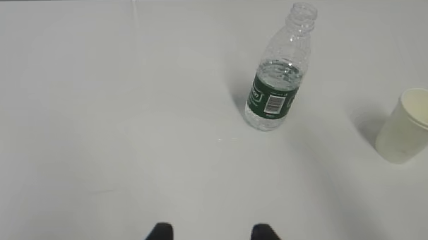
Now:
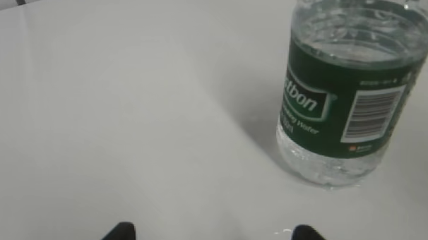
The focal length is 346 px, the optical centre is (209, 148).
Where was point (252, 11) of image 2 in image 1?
[260, 41]
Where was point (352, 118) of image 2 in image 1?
[268, 104]
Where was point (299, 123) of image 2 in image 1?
[252, 101]
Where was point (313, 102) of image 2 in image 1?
[257, 95]
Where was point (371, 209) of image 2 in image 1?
[271, 141]
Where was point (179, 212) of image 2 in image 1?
[200, 124]
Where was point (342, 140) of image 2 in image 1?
[264, 111]
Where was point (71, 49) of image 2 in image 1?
[161, 38]
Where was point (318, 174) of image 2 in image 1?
[256, 124]
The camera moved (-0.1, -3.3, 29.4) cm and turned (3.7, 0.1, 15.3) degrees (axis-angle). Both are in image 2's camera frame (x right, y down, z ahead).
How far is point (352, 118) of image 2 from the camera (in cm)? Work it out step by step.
Match in image 1: (268, 104)
Lens distortion: small
With the camera's turn undone = (268, 104) rotated by (-3.7, -0.1, -15.3) degrees = (256, 113)
Disparity in x = 256 - 352 = -96 px
Pixels from centre = 256 - 209 = 47 px
Depth = (focal length · move right - pixels from centre · move ahead) / disparity = (346 · (-0.1) - 47 · 29.4) / (-96) = (-34.6 - 1381.8) / (-96) = -1416.4 / (-96) = 14.8 cm
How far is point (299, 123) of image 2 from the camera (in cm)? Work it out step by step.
Match in image 1: (252, 101)
Lens distortion: small
With the camera's turn undone = (252, 101) rotated by (-3.7, -0.1, -15.3) degrees = (240, 114)
Disparity in x = 240 - 299 = -59 px
Pixels from centre = 240 - 209 = 31 px
Depth = (focal length · move right - pixels from centre · move ahead) / disparity = (346 · (-0.1) - 31 · 29.4) / (-59) = (-34.6 - 911.4) / (-59) = -946 / (-59) = 16.0 cm
